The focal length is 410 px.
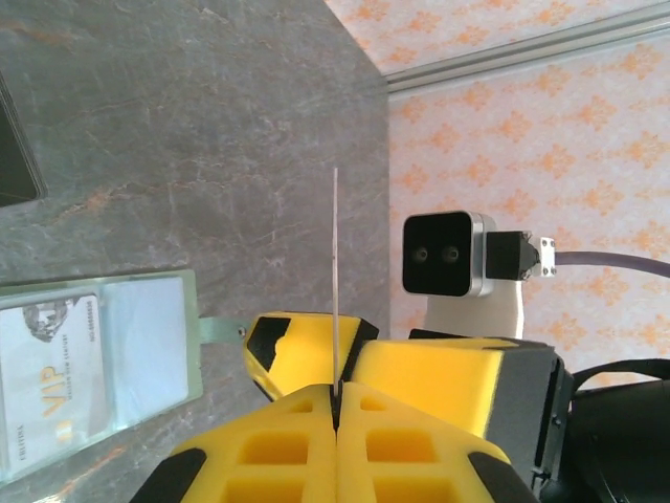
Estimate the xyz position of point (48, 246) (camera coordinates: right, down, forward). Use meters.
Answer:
(-0.167, -0.003, 0.243)

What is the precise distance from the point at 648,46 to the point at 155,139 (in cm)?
74.8

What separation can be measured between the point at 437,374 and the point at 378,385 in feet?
0.054

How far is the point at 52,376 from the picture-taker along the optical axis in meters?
0.231

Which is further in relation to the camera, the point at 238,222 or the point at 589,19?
the point at 589,19

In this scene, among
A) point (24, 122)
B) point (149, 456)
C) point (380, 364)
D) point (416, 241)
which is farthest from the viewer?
point (149, 456)

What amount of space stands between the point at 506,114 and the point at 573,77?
11.6 cm

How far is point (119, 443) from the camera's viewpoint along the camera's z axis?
0.277 meters

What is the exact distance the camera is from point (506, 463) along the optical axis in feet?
0.197

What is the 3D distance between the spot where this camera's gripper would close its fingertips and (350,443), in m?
0.029

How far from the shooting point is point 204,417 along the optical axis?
0.346m

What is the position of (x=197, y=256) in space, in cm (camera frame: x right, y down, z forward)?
(-11.1, 0.3, 34.6)

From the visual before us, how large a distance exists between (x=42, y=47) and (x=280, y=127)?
0.812 ft

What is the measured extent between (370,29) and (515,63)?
26.6cm

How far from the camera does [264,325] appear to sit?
6.35 inches

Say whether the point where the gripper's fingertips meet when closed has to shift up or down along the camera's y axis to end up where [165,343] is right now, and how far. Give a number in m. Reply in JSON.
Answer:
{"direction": "down", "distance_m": 0.033}

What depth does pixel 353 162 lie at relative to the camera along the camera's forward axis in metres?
0.634

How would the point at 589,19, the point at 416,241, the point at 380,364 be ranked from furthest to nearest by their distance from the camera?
1. the point at 589,19
2. the point at 416,241
3. the point at 380,364

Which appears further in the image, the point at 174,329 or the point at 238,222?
the point at 238,222

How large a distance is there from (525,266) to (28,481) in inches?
11.36

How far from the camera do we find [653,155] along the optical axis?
623mm

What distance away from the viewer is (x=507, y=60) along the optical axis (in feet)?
2.370

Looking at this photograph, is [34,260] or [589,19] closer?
[34,260]

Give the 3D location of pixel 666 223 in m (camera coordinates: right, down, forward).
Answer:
(0.500, -0.043, 0.607)

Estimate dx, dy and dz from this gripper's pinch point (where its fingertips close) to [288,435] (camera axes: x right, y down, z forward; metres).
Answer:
(-0.008, -0.003, -0.023)

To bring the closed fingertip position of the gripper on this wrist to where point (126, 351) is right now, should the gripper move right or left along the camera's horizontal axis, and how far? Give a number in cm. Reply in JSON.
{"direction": "left", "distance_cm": 13.7}

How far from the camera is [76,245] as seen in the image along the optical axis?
0.844 ft
